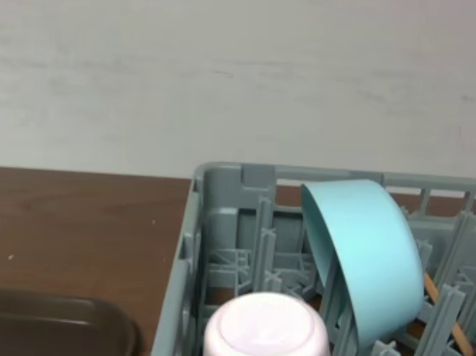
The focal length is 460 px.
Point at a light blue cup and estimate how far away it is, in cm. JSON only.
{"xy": [359, 232], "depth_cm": 26.0}
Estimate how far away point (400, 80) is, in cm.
54.1
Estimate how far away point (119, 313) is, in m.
0.36
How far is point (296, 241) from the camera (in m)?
0.43
